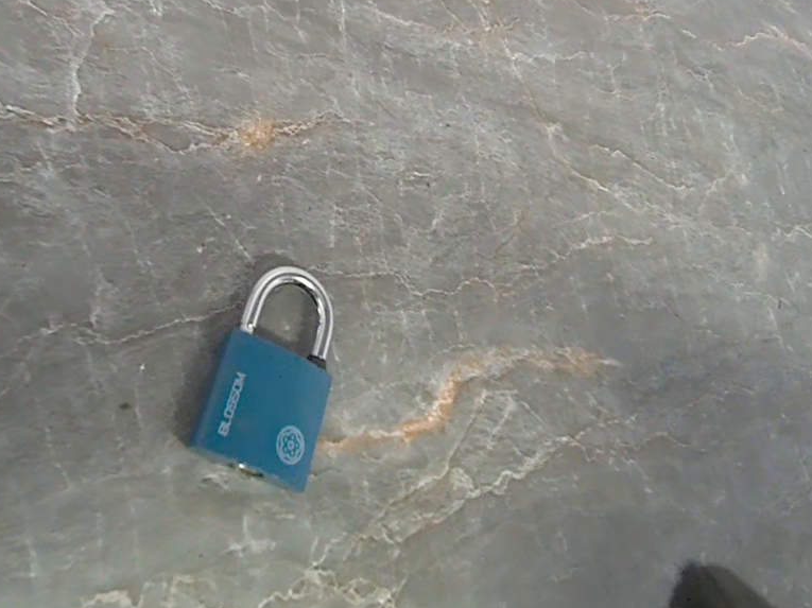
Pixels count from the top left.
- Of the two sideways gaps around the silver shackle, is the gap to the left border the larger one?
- no
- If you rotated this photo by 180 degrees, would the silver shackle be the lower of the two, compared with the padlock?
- yes
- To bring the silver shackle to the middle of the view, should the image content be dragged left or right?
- right
